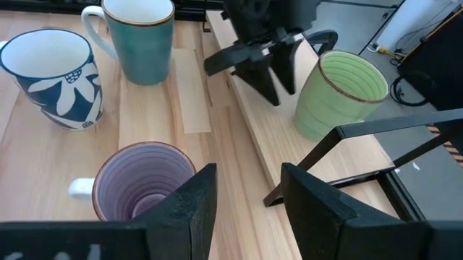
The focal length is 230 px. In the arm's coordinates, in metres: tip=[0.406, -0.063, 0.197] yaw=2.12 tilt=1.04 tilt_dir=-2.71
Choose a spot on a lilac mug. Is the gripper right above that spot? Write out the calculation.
Lilac mug: pixel (143, 181)
Spot straight below the gripper: (206, 256)
Gap right in the picture ≈ -0.078 m
Gap up in the picture ≈ 0.062 m
Picture right, in the arm's axes = (cos(yaw), sin(yaw)) = (cos(2.12), sin(2.12)) = (-0.522, 0.853)
Picture up, in the arm's axes = (-sin(yaw), cos(yaw)) = (-0.853, -0.522)
Move = gap right · picture right + gap up · picture up = -0.078 · (-0.522, 0.853) + 0.062 · (-0.853, -0.522) = (-0.012, -0.099) m
New position = tip + move = (0.406, -0.063) + (-0.012, -0.099) = (0.394, -0.162) m
Length of the move = √((-0.012)² + (-0.099)²) = 0.100 m
Lined up (within 0.02 m)? 0.100 ≥ 0.02, so no
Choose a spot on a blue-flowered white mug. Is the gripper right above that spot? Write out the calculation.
Blue-flowered white mug: pixel (54, 80)
Spot straight below the gripper: (206, 256)
Gap right in the picture ≈ -0.178 m
Gap up in the picture ≈ 0.137 m
Picture right, in the arm's axes = (cos(yaw), sin(yaw)) = (cos(2.12), sin(2.12)) = (-0.522, 0.853)
Picture up, in the arm's axes = (-sin(yaw), cos(yaw)) = (-0.853, -0.522)
Move = gap right · picture right + gap up · picture up = -0.178 · (-0.522, 0.853) + 0.137 · (-0.853, -0.522) = (-0.024, -0.223) m
New position = tip + move = (0.406, -0.063) + (-0.024, -0.223) = (0.382, -0.286) m
Length of the move = √((-0.024)² + (-0.223)²) = 0.224 m
Lined up (within 0.02 m)? 0.224 ≥ 0.02, so no
